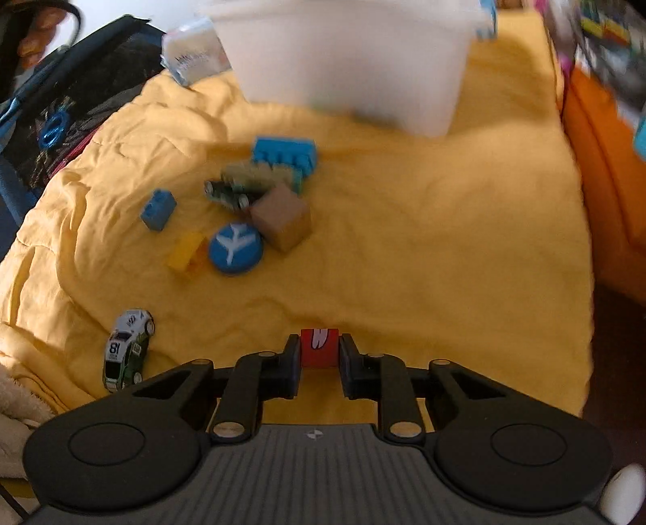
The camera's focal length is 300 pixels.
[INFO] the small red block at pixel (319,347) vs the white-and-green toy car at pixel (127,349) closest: The small red block.
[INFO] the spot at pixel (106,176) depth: 27.9 centimeters.
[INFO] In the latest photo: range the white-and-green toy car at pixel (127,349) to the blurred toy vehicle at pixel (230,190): 13.7 centimeters.
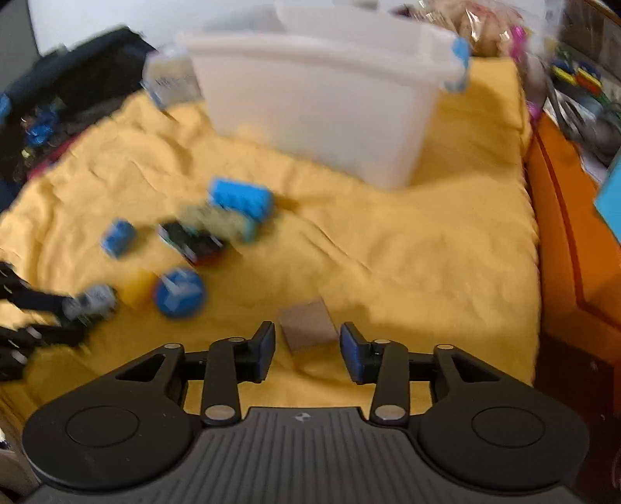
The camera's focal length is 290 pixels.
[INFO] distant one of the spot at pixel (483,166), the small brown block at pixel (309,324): The spot at pixel (483,166).
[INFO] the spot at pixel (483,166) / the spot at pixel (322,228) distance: 22.1 centimeters.
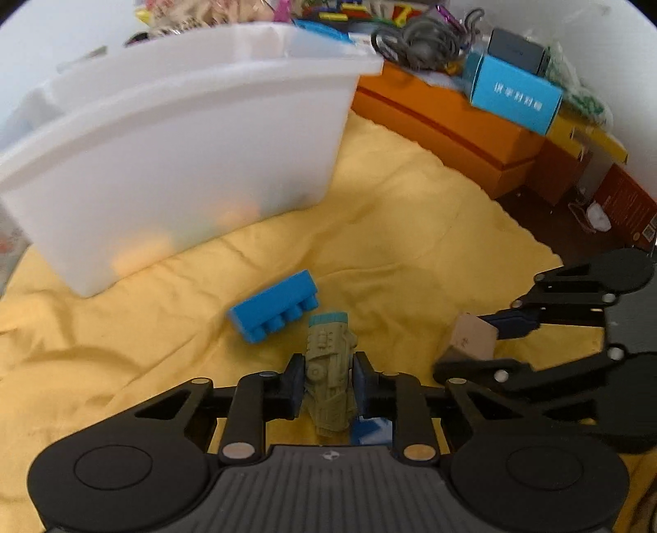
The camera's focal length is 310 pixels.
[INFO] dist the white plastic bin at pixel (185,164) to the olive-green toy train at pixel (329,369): 14.4 centimeters.
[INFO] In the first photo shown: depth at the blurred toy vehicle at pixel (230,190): 21.5 centimeters.
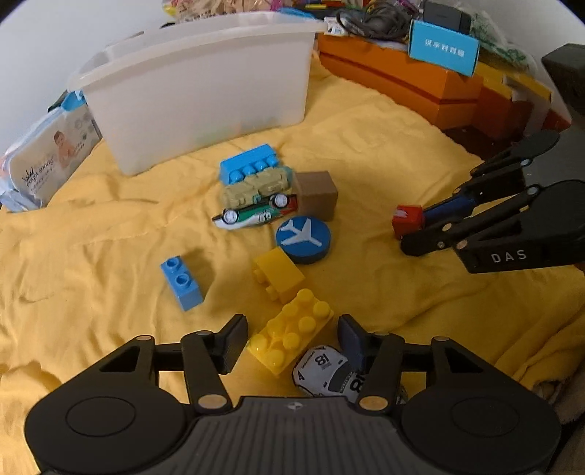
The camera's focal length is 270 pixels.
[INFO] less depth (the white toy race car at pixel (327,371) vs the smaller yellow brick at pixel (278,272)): The white toy race car.
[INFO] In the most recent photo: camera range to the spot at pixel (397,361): 8.0 centimeters.
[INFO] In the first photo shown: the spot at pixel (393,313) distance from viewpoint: 17.5 centimeters.
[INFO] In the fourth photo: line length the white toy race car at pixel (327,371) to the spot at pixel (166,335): 10.3 centimeters.
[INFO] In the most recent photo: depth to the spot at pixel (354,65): 39.9 centimeters.
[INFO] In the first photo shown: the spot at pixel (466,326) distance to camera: 16.4 centimeters.
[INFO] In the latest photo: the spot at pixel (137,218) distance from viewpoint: 20.9 centimeters.
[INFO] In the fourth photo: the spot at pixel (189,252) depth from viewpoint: 19.7 centimeters.
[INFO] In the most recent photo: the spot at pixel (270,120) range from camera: 29.9 centimeters.
